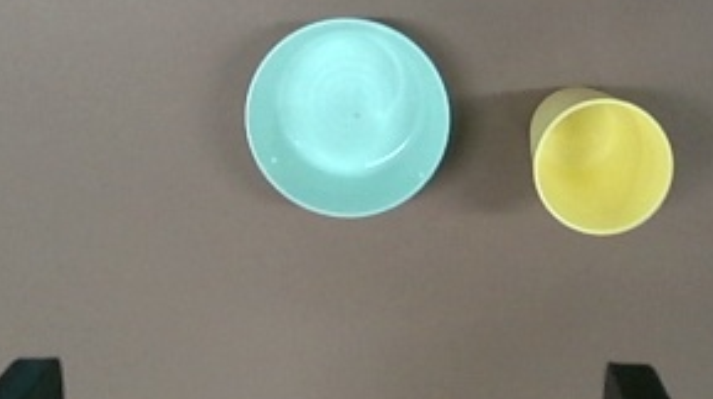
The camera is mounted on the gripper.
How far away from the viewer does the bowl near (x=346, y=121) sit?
Approx. 60.1 cm
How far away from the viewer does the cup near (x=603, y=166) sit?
Approx. 57.6 cm
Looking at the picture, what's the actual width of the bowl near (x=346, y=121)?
Approx. 12.4 cm
